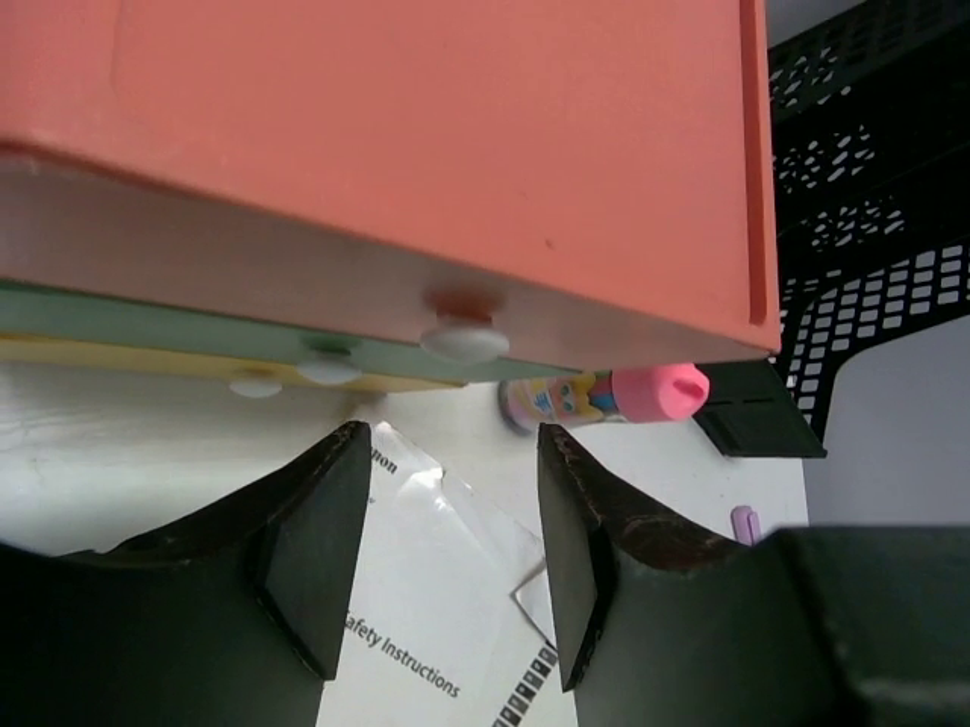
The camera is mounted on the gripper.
Q1. I'm trying to figure out the layout here. Is the pink cap at x=664, y=393 on the left or the right of the drawer box at x=369, y=167 in the photo?
A1. right

Q2. Using the pink cap at x=664, y=393 as the anchor, which vertical direction in the image is the drawer box at x=369, y=167? Answer up or down.
A2. up

Q3. The drawer box at x=369, y=167 stays put while the pink cap at x=664, y=393 is moved to it. Is that move closer to the camera or farther from the camera?
A3. closer

